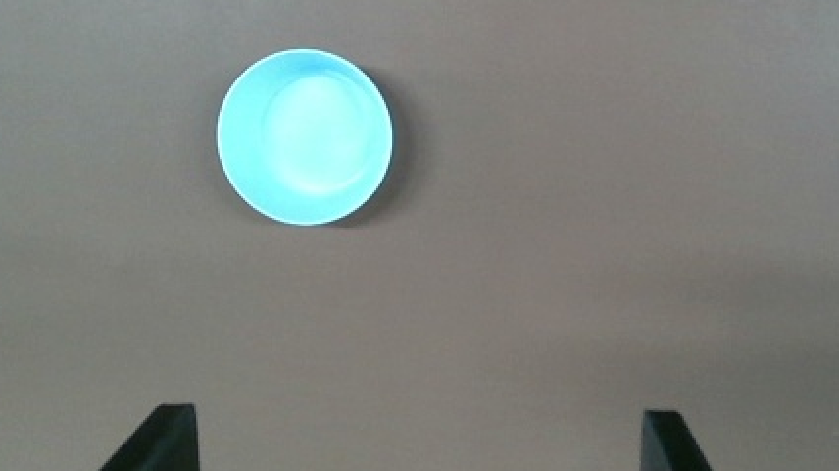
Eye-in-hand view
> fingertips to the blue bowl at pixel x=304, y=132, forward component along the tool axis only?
About 0.399 m.
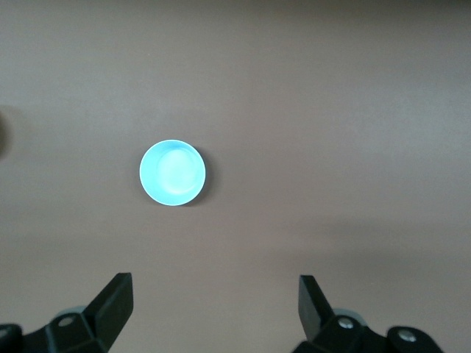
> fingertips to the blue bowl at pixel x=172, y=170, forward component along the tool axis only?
About 0.399 m.
